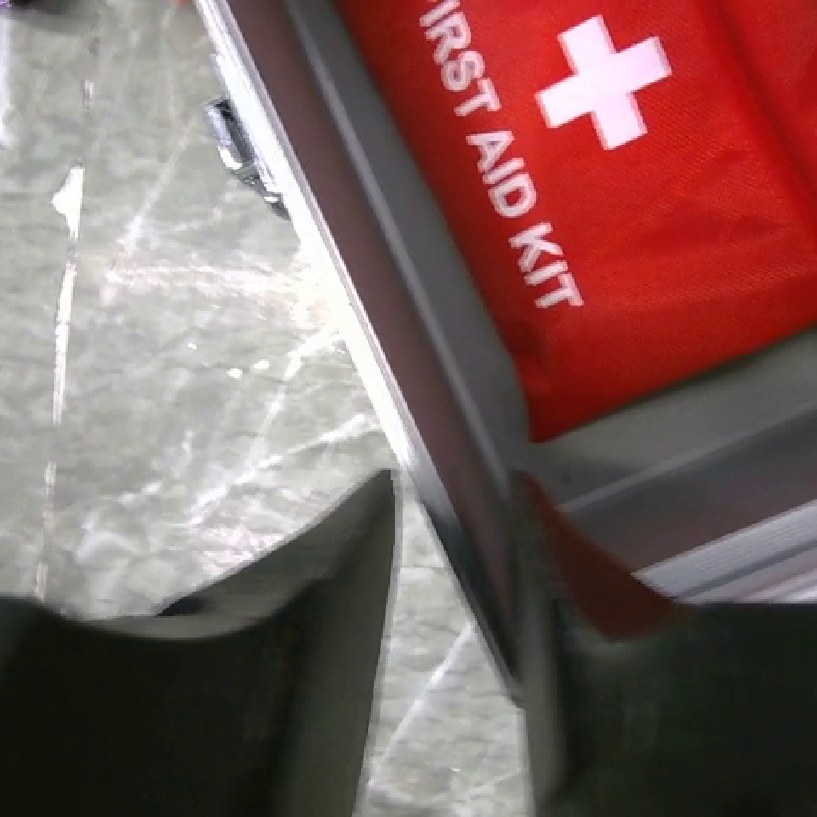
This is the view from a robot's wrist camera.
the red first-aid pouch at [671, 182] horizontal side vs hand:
Right.
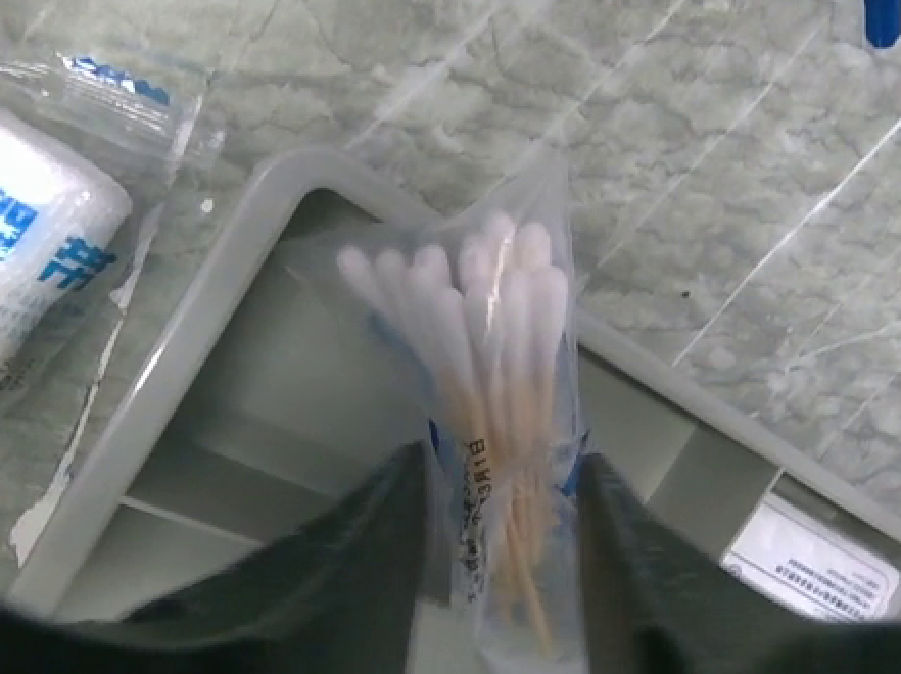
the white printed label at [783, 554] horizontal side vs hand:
Right.
